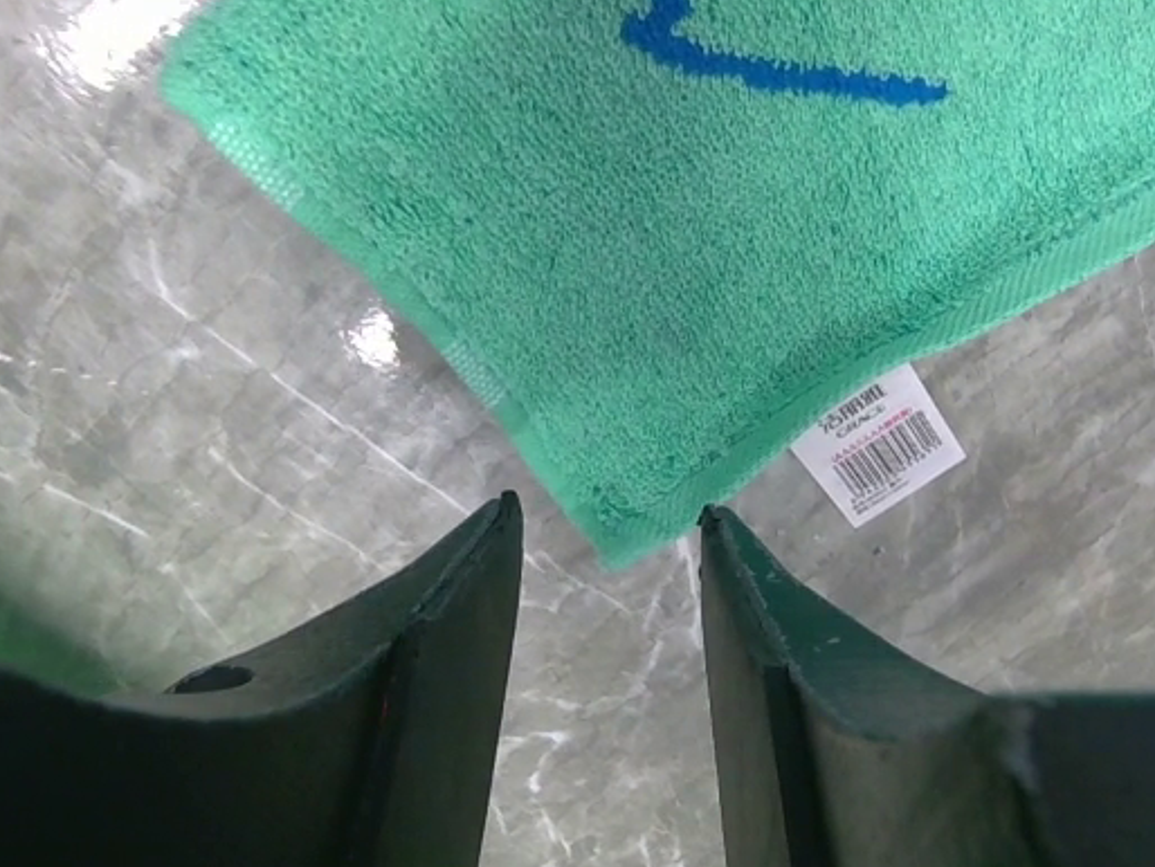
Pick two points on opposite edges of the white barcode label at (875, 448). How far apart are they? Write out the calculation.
Actual size: about 2.9 cm
Edge pixels: (823, 484), (935, 409)
Size in the image = sqrt((935 - 823)^2 + (484 - 409)^2) = 135 px
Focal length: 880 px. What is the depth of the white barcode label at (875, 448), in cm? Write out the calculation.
Distance from the camera = focal length * actual size / size in the image = 880 * 2.9 / 135 = 18.9 cm
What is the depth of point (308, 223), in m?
0.143
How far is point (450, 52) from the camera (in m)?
0.133
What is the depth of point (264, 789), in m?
0.052
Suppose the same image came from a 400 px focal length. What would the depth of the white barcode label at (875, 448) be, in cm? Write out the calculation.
Distance from the camera = focal length * actual size / size in the image = 400 * 2.9 / 135 = 8.6 cm
